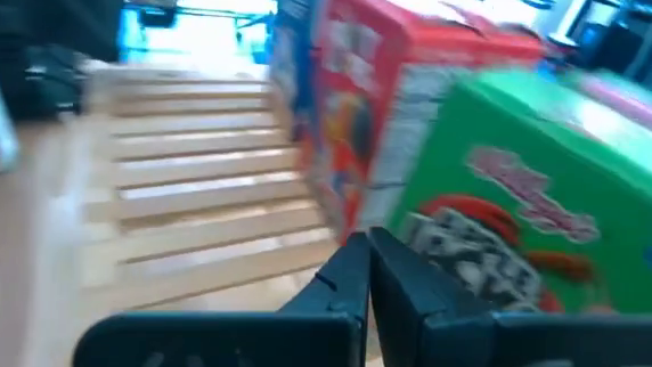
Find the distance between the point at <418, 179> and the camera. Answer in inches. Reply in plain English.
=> From the viewpoint of this photo, the point at <418, 179> is 4.8 in away.
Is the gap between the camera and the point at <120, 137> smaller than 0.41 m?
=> Yes.
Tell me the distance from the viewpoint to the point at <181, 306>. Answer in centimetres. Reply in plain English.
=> Looking through the camera, the point at <181, 306> is about 16.5 cm away.
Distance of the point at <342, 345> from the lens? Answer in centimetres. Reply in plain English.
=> Along the camera's viewing axis, the point at <342, 345> is 3.5 cm out.
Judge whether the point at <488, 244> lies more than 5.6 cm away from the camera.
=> Yes.
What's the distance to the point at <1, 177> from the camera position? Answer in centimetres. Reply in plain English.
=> The point at <1, 177> lies at roughly 41.5 cm from the camera.
